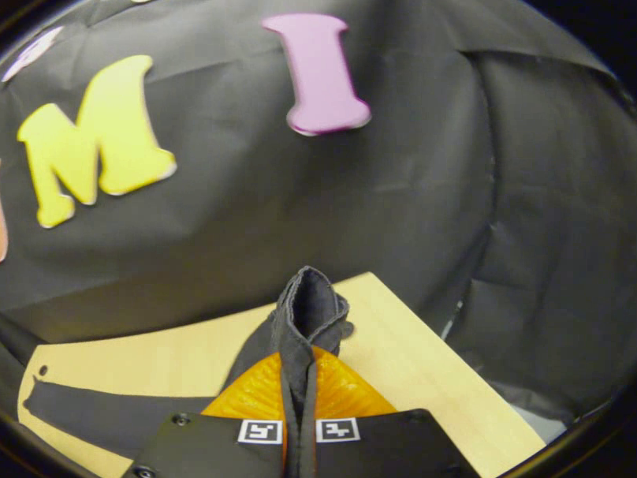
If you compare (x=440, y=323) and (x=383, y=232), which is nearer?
(x=383, y=232)

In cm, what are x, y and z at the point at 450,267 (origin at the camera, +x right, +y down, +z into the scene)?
(41.8, 9.6, 71.6)

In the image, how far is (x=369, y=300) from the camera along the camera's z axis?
547 mm

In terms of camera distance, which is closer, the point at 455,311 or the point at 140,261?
the point at 140,261

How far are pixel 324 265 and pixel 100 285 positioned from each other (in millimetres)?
562

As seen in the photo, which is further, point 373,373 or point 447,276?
point 447,276

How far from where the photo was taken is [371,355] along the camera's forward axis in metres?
0.403

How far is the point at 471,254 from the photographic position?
0.725 meters

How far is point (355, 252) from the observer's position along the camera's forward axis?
609 millimetres

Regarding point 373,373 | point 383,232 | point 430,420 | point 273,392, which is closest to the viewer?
point 430,420

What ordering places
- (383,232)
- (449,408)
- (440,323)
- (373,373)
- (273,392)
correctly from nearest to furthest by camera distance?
(273,392)
(449,408)
(373,373)
(383,232)
(440,323)

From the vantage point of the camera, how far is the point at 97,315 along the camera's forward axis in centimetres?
43.5

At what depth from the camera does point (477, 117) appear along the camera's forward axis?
527 millimetres

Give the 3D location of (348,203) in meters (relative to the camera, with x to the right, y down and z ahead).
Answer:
(0.066, -0.088, 0.551)

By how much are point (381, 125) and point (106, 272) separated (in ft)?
2.405

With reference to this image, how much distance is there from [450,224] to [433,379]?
1.604ft

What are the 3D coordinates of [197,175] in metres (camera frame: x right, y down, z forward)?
(-0.229, -0.140, 0.429)

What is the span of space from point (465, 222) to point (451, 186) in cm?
14.4

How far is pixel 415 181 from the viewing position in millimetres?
580

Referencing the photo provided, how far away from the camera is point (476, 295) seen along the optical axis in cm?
78.5

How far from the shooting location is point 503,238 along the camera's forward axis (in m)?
0.651

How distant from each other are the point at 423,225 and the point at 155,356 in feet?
2.518

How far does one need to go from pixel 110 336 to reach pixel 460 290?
1.150 m
